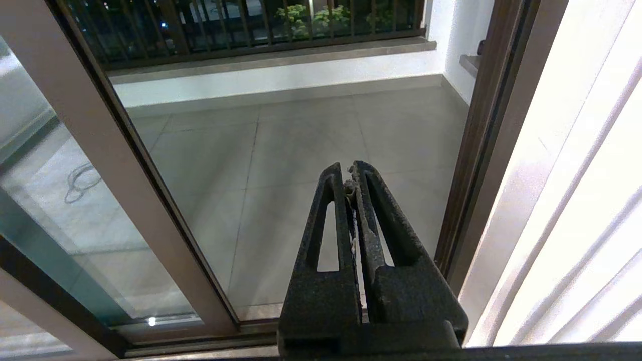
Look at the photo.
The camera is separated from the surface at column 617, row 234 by 35.7 centimeters.
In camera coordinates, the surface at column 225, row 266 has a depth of 113.1 centimeters.
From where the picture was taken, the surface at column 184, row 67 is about 195.1 centimeters away.
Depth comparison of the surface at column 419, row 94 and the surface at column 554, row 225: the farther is the surface at column 419, row 94.
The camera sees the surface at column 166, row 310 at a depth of 95.1 centimeters.
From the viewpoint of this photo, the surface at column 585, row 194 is 37.9 centimeters away.
